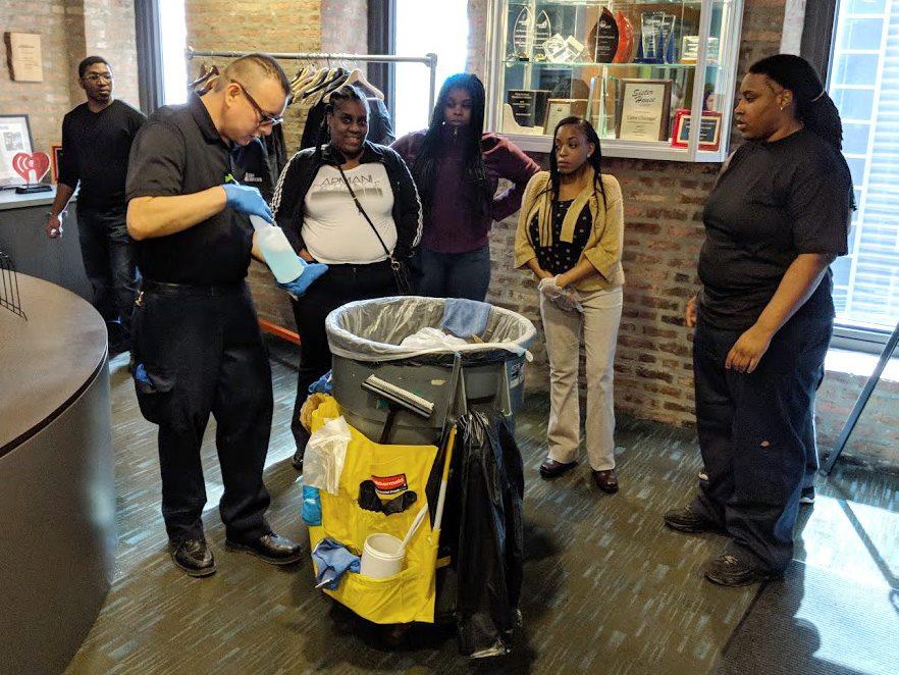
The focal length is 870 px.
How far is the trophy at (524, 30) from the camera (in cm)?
421.1
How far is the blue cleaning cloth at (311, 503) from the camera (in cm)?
259.2
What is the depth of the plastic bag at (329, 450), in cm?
250.6
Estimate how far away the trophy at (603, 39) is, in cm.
400.4
